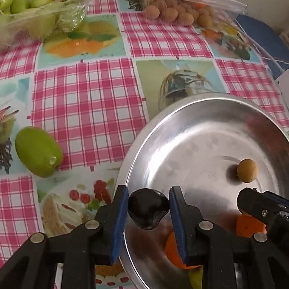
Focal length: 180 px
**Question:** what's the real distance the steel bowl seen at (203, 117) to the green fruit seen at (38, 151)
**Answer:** They're about 163 millimeters apart.

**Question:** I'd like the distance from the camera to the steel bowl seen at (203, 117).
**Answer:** Somewhere near 187 millimeters.

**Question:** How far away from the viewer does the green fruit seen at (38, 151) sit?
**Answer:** Approximately 132 millimeters.

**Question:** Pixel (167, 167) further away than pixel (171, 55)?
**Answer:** no

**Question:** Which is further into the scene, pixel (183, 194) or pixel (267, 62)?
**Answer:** I'd go with pixel (267, 62).

